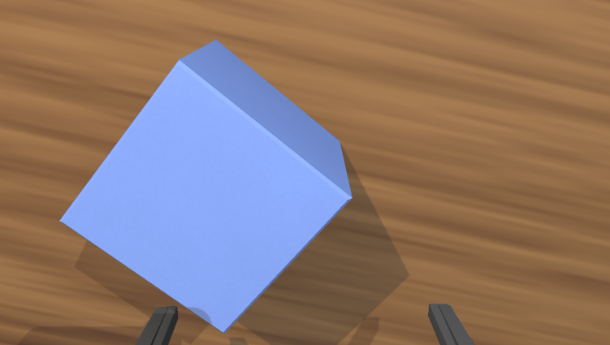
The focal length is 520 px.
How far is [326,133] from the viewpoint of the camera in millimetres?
156

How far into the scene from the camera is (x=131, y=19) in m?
0.150

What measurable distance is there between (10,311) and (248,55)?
0.126 metres

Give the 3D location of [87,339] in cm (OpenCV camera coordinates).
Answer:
(-8.0, 6.1, 18.7)

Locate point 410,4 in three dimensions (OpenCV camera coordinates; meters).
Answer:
(0.030, -0.048, 0.148)

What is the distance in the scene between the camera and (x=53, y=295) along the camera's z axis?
0.181 m

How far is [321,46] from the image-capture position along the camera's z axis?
152mm

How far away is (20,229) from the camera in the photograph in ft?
0.566

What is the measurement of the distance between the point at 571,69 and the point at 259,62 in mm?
93

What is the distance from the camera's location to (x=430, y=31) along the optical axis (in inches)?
5.93

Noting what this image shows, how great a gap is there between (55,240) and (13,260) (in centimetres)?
1.8

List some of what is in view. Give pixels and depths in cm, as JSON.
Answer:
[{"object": "cube", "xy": [214, 187], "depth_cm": 11.5}]

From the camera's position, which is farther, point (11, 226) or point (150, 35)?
point (11, 226)

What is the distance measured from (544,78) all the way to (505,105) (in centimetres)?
1.3

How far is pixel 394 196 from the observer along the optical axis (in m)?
0.168

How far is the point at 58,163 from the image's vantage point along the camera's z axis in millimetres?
165

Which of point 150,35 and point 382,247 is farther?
point 382,247
